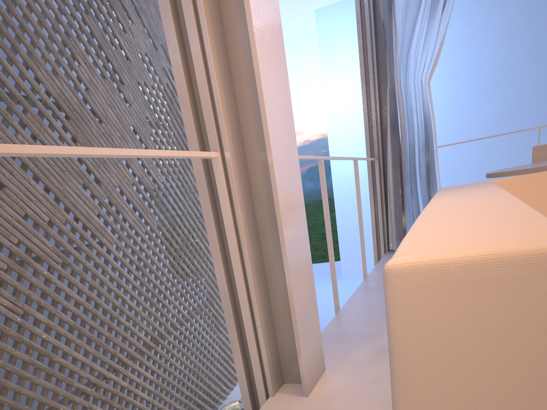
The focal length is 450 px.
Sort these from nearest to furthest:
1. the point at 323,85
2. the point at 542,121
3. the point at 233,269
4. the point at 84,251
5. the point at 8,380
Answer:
the point at 233,269
the point at 8,380
the point at 84,251
the point at 542,121
the point at 323,85

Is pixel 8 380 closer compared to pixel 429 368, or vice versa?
pixel 429 368

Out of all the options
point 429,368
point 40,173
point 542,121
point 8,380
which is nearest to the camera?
point 429,368

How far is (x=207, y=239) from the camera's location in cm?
451

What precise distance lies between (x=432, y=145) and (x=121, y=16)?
2.42 meters

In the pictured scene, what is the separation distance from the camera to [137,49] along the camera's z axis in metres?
3.95

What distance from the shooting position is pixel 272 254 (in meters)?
0.95

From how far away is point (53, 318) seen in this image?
2393 millimetres

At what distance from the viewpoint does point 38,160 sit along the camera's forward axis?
8.50ft

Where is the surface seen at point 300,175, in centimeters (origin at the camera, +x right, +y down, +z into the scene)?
(5, -5, 100)

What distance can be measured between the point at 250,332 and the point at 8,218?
1.83m

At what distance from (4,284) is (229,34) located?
184 centimetres

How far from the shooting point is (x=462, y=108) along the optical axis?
8.29 meters

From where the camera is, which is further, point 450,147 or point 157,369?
point 450,147

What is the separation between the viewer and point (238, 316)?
0.94 meters

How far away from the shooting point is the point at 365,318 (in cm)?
139

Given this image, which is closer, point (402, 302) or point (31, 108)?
point (402, 302)

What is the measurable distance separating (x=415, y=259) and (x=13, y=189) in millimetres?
2454

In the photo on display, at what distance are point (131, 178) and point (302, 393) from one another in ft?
9.20

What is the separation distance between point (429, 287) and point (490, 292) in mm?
36

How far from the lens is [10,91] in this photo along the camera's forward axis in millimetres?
2561

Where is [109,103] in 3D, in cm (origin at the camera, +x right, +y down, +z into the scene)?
(-107, -61, 339)

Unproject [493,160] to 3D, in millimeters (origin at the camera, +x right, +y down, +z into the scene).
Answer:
(3584, -653, 8145)
